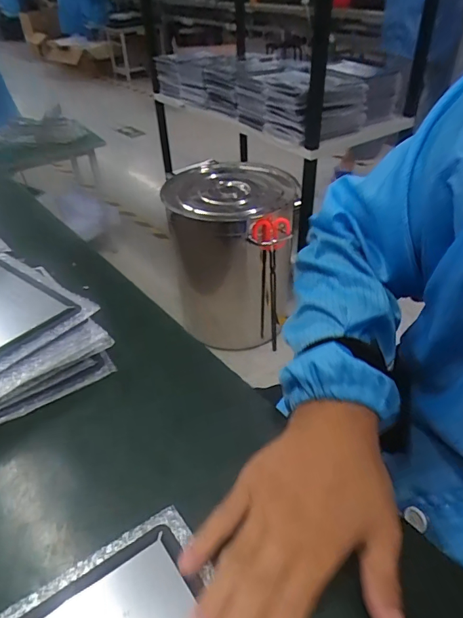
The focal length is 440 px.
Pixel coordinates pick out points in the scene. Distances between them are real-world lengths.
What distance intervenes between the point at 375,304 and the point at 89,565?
0.285m

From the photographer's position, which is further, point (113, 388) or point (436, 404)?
point (113, 388)

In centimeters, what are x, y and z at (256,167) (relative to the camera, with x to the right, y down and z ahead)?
(8.3, -47.9, 150.0)

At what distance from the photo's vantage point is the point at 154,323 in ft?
1.550

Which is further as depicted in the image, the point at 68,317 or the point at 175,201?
the point at 175,201

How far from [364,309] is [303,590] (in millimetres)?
207

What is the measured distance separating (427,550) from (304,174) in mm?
1307

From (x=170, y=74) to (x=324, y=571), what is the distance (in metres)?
2.208

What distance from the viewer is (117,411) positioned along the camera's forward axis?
407 mm

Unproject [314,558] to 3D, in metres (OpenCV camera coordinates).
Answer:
(0.051, 0.153, 0.270)

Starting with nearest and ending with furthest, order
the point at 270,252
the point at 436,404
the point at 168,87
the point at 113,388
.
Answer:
the point at 436,404
the point at 113,388
the point at 270,252
the point at 168,87

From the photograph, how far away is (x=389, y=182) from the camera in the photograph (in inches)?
14.30

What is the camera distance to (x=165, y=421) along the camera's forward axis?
1.300 ft

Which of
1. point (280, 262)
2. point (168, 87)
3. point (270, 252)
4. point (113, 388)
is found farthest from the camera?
point (168, 87)

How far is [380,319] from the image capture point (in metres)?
0.361

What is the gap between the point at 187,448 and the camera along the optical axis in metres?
0.383

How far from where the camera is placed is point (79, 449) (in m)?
0.373

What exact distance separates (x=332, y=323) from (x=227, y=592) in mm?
208

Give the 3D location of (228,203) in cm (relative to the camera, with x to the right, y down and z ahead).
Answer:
(-0.9, -32.1, 133.9)

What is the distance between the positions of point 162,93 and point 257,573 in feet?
6.924

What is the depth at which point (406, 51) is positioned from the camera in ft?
7.019

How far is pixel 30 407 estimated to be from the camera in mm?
404

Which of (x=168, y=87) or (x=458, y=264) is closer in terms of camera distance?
(x=458, y=264)
